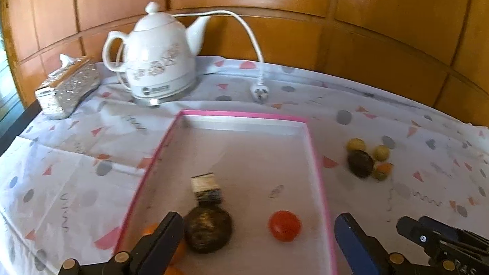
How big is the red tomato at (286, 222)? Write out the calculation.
Real span ≈ 3.0 cm
Opposite edges: (273, 237), (295, 214)
Span in pixels = √((295 - 273)² + (237 - 214)²) = 32 px
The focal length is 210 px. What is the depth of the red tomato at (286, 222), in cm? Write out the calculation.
Depth = focal length · real span / span in pixels = 210 · 3.0 / 32 = 19.7 cm
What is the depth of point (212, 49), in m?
0.45
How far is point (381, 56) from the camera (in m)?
0.40
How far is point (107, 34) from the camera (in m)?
0.42
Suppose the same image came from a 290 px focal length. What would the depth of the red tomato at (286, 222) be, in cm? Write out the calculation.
Depth = focal length · real span / span in pixels = 290 · 3.0 / 32 = 27.2 cm
